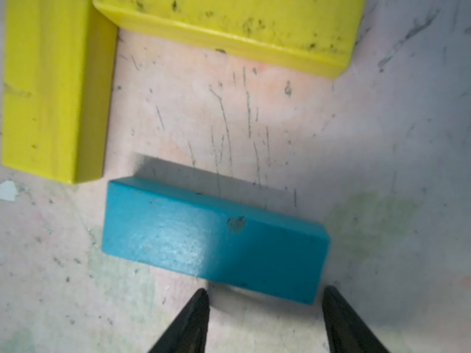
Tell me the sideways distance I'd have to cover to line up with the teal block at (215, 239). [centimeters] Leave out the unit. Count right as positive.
-1.8
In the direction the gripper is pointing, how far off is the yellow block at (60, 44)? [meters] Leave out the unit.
0.020
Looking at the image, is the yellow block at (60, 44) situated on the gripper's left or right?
left
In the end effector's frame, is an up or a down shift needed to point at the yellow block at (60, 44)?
up
